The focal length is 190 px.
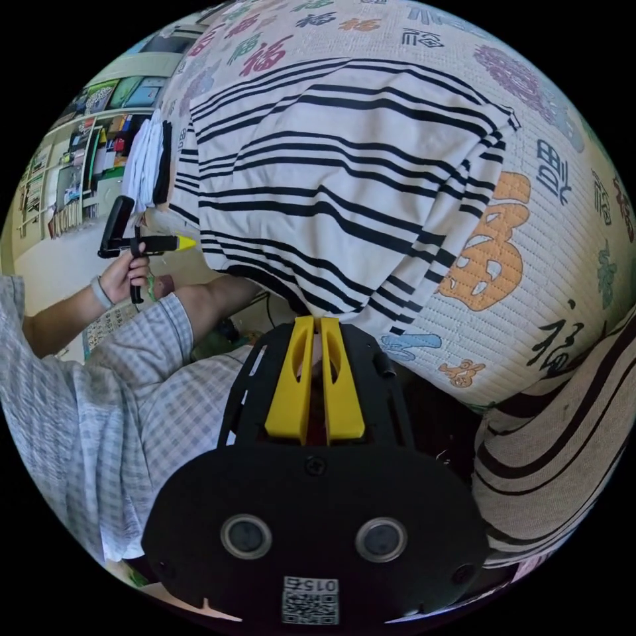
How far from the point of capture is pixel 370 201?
0.167 metres

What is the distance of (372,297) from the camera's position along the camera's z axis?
0.229 metres

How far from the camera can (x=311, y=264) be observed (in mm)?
222

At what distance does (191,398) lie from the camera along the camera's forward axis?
25.6 cm

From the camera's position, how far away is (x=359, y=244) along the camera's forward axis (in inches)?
7.69

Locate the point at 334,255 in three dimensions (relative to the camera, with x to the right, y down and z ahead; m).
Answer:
(0.017, -0.081, 0.206)

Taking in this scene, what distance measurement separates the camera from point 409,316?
0.223 metres

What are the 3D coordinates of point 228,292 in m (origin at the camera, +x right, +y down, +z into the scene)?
(-0.291, -0.104, 0.546)

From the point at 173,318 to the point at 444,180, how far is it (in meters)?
0.551

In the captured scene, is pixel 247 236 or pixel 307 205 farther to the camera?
pixel 247 236

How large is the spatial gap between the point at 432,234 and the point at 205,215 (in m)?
0.358

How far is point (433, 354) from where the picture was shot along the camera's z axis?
233mm

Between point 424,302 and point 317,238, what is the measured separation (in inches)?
5.95

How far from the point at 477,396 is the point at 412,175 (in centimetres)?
33.1

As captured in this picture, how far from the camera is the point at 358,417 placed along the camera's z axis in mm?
64

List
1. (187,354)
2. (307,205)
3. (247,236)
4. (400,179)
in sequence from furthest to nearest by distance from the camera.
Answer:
(187,354)
(247,236)
(307,205)
(400,179)

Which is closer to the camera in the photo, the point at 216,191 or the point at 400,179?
the point at 400,179

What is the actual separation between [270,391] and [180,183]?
592 millimetres

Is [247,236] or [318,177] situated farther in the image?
[247,236]

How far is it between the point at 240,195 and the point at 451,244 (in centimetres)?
28.6

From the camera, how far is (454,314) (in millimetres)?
196

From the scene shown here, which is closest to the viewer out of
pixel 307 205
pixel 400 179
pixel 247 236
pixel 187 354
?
pixel 400 179

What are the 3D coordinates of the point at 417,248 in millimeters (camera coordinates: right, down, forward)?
(106, -85, 178)
